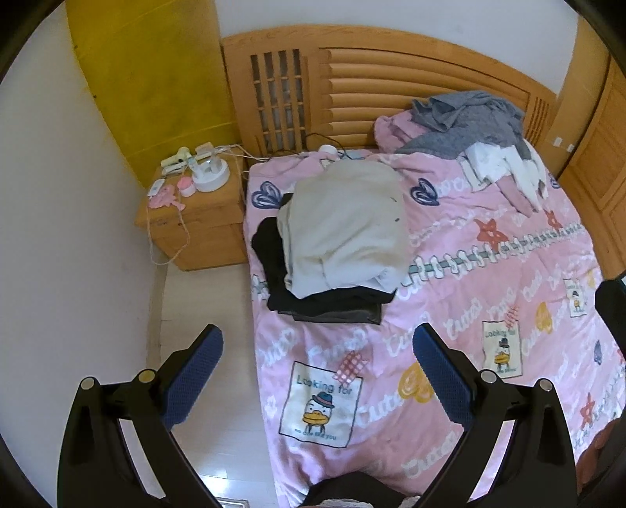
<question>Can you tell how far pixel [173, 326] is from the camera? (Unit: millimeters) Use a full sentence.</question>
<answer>Measured from the camera, pixel [173, 326] is 1042 mm away.</answer>
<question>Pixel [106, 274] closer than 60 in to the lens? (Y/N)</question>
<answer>Y</answer>
